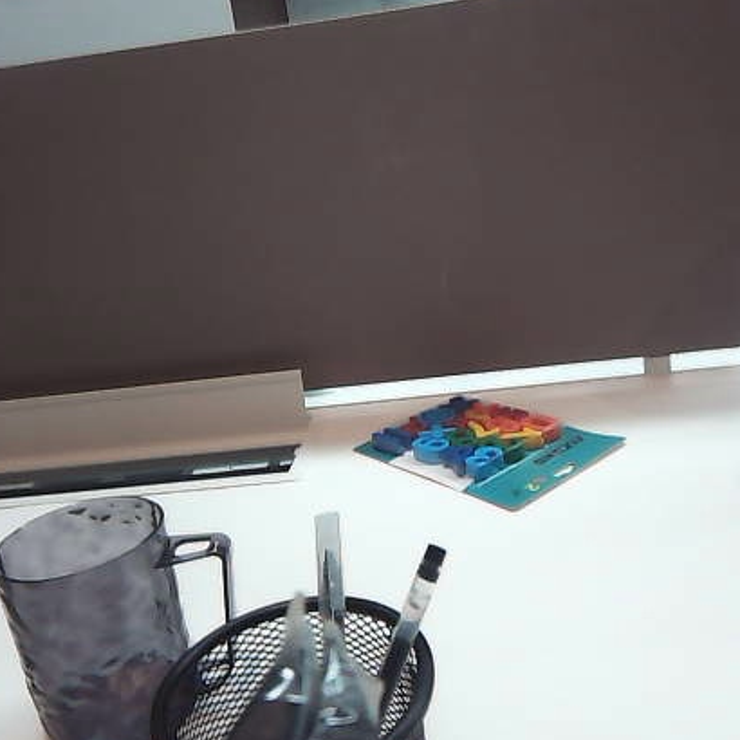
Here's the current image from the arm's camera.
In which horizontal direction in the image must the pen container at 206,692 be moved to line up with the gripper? right
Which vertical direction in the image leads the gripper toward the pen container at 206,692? down
